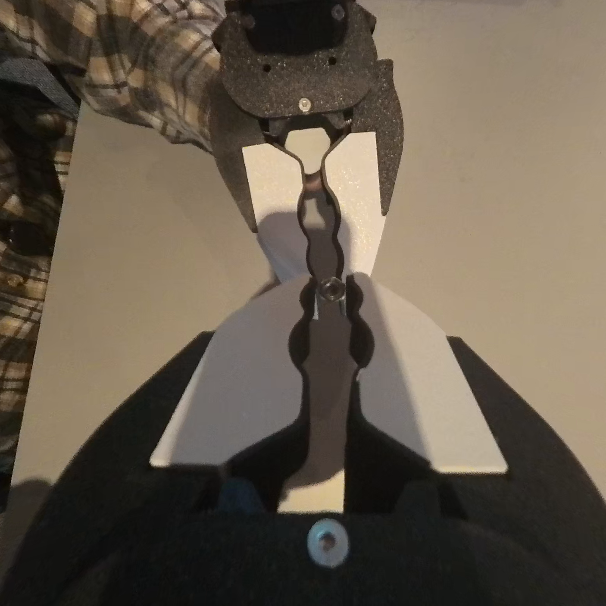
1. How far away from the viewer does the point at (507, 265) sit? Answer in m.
0.268m
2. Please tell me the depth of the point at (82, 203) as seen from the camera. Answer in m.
0.300m
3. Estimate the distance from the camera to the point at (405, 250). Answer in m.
0.276m
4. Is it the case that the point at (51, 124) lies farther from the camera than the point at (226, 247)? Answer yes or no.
yes
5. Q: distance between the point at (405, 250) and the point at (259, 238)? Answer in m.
0.146m
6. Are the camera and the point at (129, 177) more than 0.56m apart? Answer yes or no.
no
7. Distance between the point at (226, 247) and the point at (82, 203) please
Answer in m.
0.124m
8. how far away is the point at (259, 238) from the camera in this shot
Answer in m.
0.175m
